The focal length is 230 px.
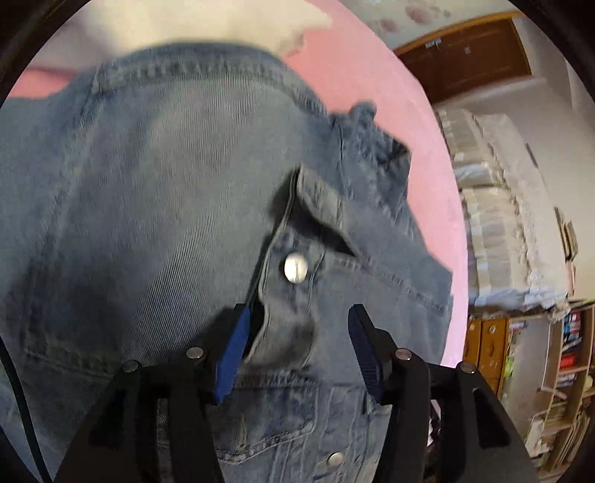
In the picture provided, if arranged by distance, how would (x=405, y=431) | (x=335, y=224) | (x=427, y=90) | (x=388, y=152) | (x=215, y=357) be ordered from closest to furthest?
1. (x=405, y=431)
2. (x=215, y=357)
3. (x=335, y=224)
4. (x=388, y=152)
5. (x=427, y=90)

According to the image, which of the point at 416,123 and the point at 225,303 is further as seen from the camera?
the point at 416,123

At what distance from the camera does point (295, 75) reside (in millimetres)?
132

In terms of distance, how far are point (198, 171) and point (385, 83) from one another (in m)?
0.574

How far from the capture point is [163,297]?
3.66 inches

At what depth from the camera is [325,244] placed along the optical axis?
0.544 ft

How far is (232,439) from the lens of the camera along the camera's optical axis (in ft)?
0.329

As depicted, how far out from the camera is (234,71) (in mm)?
99

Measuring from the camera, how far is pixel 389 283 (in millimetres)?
221

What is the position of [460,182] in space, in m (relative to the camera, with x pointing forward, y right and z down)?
(1.121, 1.039, -0.441)

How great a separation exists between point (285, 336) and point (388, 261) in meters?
0.137

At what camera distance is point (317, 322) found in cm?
15.5

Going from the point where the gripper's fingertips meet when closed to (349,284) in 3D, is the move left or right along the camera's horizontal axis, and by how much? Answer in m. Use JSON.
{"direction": "right", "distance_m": 0.043}

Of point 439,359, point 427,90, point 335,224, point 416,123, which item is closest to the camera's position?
point 335,224

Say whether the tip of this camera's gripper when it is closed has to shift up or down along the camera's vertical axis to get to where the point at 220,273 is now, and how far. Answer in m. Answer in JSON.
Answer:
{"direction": "up", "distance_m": 0.023}

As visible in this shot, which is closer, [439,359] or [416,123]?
[439,359]

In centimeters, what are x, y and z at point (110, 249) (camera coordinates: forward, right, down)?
(7.5, -8.0, -0.1)

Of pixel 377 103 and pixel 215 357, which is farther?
pixel 377 103

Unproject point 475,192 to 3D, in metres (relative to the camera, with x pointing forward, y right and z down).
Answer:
(1.010, 1.061, -0.354)

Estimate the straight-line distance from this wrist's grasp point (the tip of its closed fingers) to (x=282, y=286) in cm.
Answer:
1.9

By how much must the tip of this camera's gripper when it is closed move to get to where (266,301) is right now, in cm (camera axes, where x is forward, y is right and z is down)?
(0.0, -1.7, -0.6)

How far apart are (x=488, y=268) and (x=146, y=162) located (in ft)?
4.532

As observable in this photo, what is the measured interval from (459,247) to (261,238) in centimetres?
66.2

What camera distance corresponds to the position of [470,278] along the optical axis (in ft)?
3.225

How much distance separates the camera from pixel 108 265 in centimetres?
7.5

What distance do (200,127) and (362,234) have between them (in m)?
0.149

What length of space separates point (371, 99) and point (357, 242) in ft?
1.009
